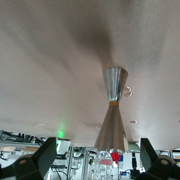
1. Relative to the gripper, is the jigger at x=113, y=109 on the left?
no
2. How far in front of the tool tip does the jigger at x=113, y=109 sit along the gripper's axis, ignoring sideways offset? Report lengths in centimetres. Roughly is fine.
4
